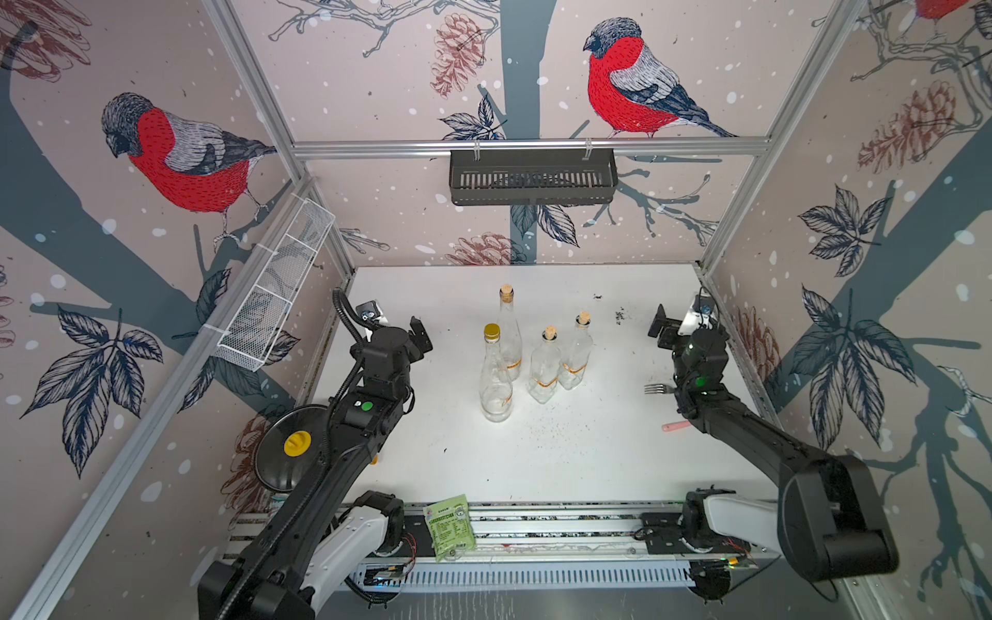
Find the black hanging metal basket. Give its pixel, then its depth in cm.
(477, 177), 95.2 cm
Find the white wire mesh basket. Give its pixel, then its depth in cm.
(245, 344), 72.8 cm
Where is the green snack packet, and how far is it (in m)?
(450, 525), 0.748 m
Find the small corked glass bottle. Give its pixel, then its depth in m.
(543, 382), 0.850 m
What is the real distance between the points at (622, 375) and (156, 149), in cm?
105.3
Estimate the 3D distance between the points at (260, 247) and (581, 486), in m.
0.856
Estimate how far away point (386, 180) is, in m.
1.047
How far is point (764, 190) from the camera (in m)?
1.004
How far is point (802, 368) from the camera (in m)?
0.848
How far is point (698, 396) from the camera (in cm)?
66.5
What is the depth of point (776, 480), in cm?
45.6
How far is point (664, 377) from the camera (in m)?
0.976
